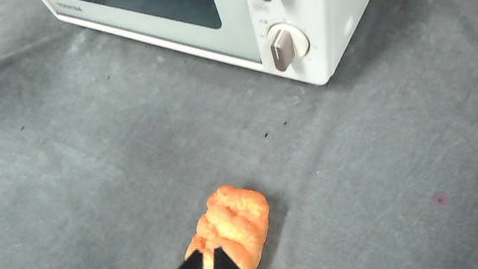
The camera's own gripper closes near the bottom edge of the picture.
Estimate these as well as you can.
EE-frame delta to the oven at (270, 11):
4.7 centimetres to the right, 7.4 centimetres up, 21.1 centimetres forward.
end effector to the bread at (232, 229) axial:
17.5 centimetres.
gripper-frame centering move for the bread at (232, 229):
2.0 centimetres to the right, 9.0 centimetres down.
